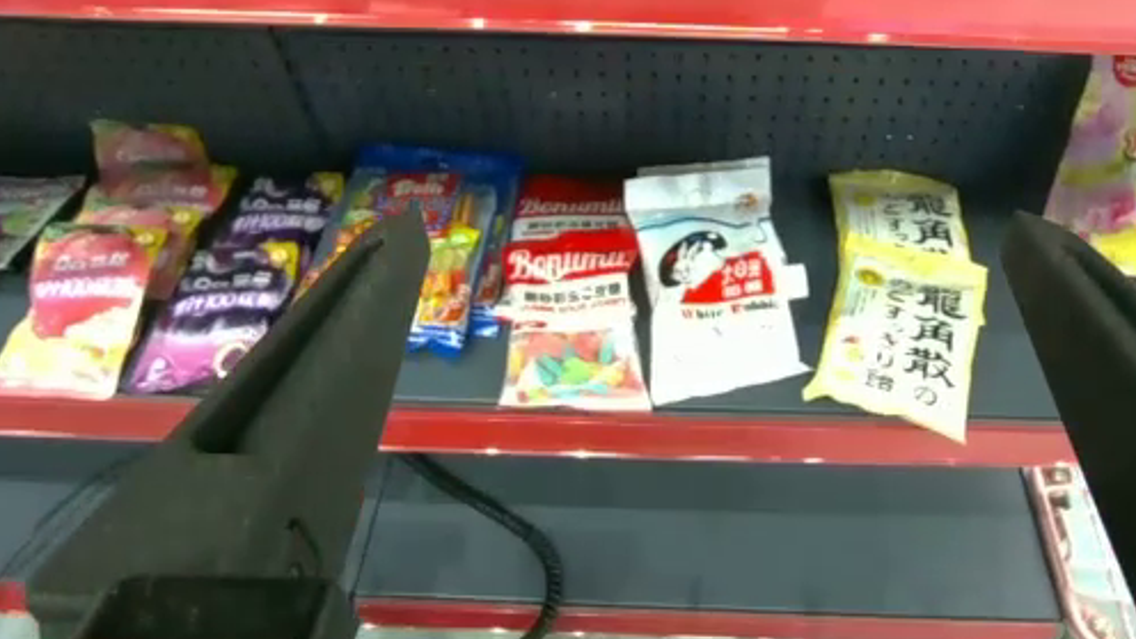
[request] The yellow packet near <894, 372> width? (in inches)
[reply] 5.0in
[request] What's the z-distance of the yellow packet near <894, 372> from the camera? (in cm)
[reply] 64.5cm
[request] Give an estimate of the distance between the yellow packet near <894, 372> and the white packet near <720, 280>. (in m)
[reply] 0.168m
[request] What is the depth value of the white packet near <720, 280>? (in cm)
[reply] 68.1cm
